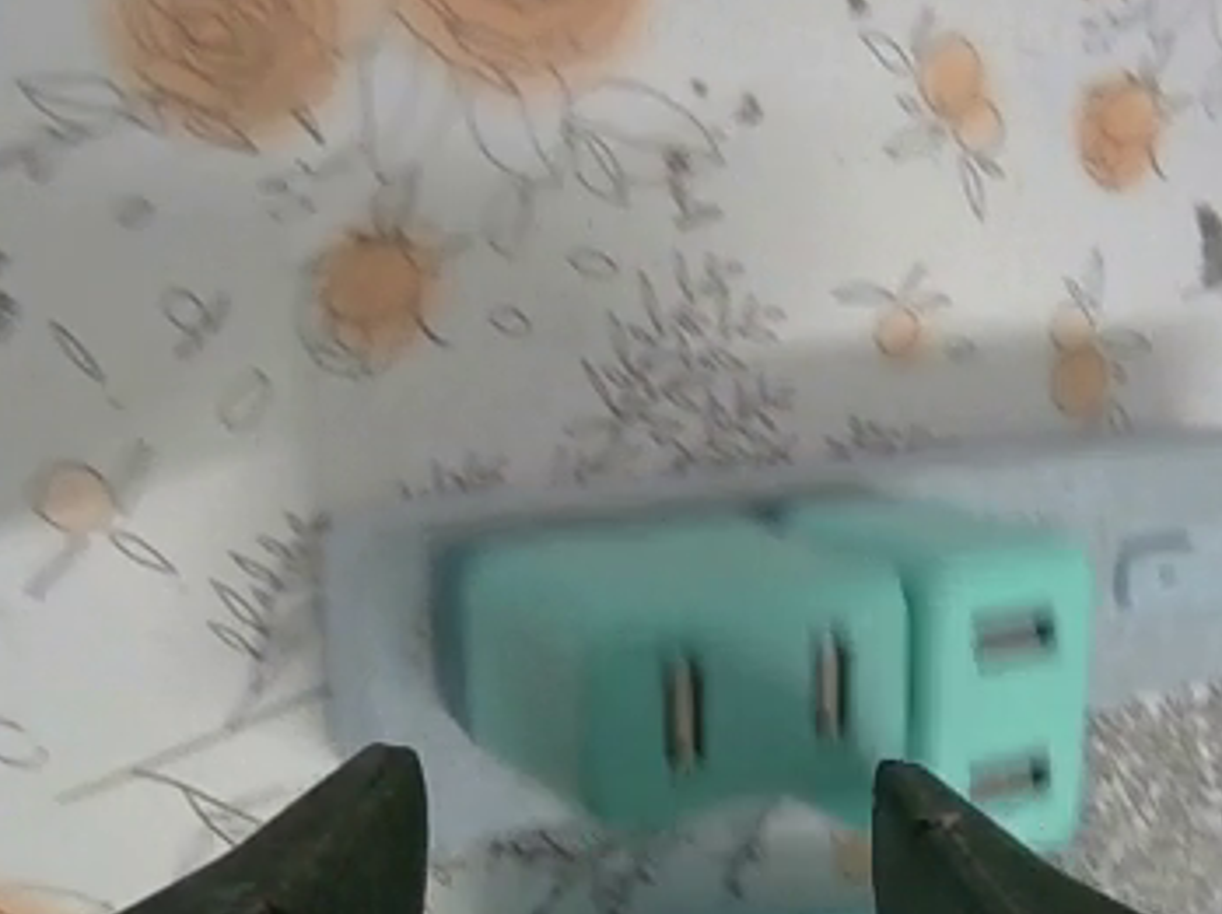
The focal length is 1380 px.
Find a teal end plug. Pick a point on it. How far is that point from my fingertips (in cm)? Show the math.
Where the fingertips would meet: pixel (646, 782), depth ≈ 14.9 cm
Teal end plug: pixel (684, 667), depth ≈ 14.1 cm
Ahead = object depth - fingertip depth = 14.1 - 14.9 = -0.8 cm
Right of the fingertips ≈ 0.4 cm
Down from the fingertips ≈ -1.3 cm
Total distance = sqrt(ahead^2 + right^2 + down^2) = sqrt((-0.8)^2 + 0.4^2 + (-1.3)^2) = 1.6 cm
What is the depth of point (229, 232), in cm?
18.0
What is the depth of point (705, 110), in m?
0.207
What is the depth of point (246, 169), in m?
0.180
